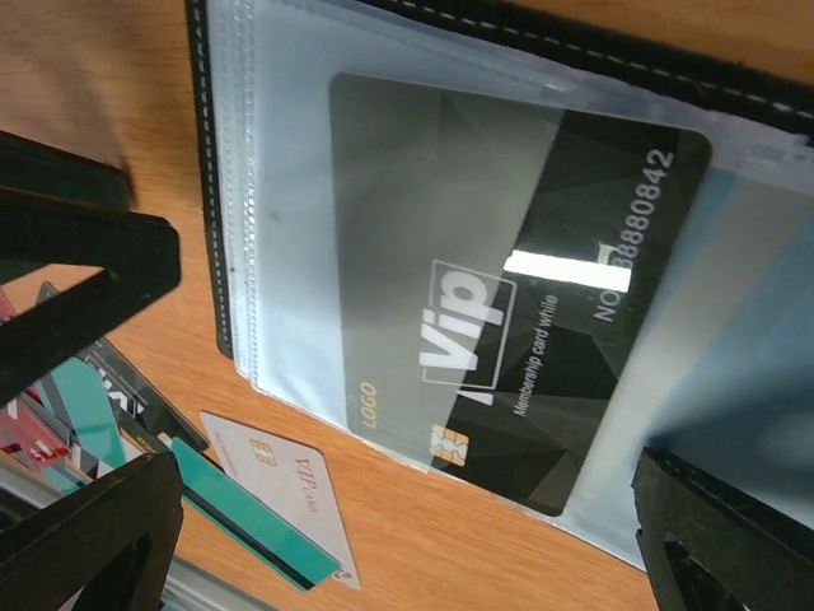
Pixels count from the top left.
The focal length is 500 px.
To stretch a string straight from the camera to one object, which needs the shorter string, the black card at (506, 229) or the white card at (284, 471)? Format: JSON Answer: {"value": "the black card"}
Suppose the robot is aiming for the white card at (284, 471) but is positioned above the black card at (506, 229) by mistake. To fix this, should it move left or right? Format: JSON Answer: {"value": "left"}
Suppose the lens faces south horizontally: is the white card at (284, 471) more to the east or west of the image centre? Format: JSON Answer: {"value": "east"}
